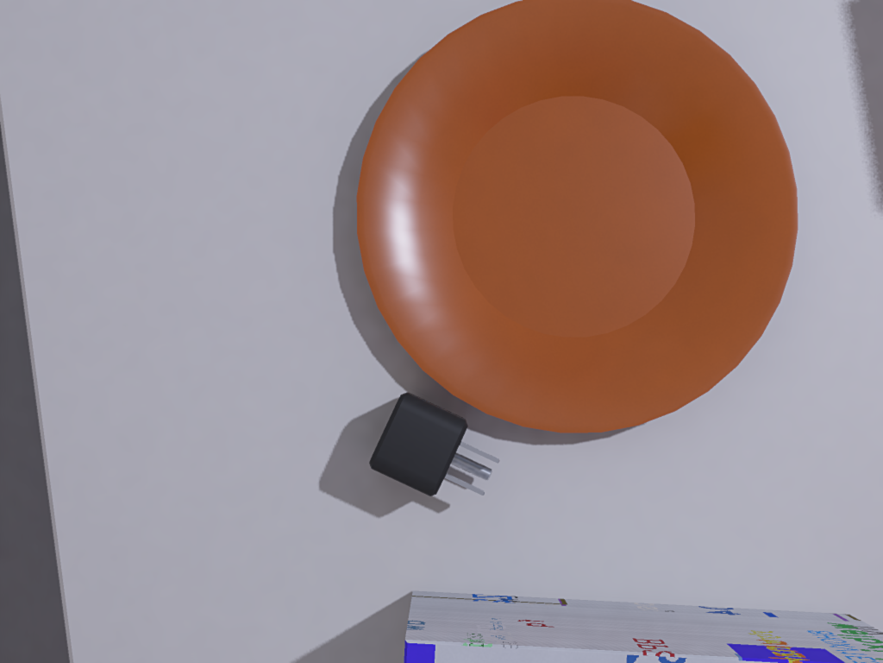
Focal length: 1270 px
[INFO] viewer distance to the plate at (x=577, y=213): 48cm
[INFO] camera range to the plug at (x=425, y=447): 44cm
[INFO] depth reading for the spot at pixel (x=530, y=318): 48cm
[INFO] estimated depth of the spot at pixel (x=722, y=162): 47cm
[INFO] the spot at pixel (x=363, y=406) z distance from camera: 48cm
